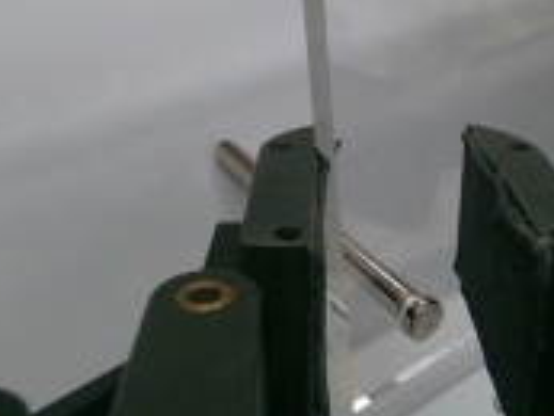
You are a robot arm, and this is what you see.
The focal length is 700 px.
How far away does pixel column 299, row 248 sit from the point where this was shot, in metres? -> Close to 0.076 metres.
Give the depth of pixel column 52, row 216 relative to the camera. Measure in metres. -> Maybe 0.150 metres.
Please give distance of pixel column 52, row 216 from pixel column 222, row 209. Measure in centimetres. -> They're about 3.6 centimetres apart.
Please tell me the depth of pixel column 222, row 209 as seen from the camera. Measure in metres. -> Its depth is about 0.157 metres.
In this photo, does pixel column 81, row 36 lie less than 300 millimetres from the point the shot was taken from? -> Yes
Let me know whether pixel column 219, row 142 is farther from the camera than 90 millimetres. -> Yes
